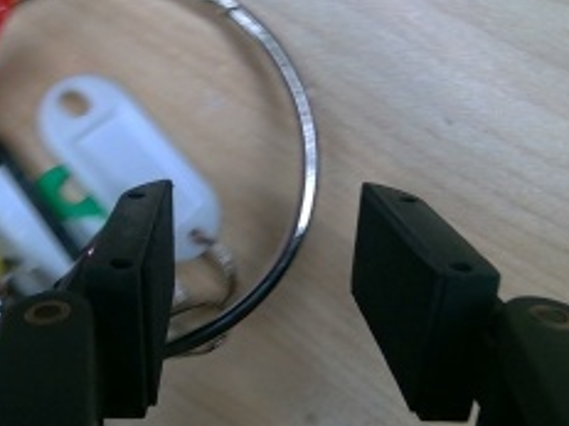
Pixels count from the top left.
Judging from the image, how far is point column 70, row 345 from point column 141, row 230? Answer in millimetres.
24 mm

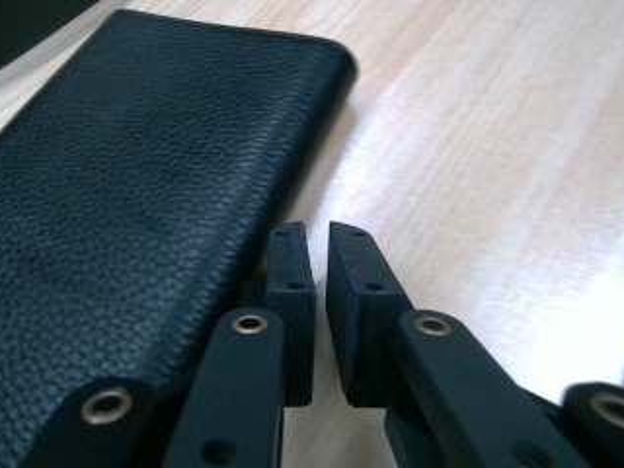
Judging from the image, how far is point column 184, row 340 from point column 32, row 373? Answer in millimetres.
38 mm

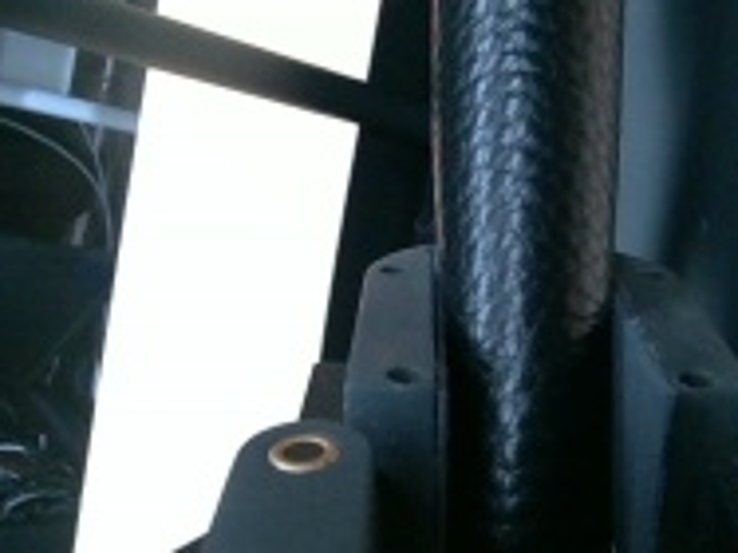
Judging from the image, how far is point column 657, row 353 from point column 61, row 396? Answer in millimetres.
1857 mm

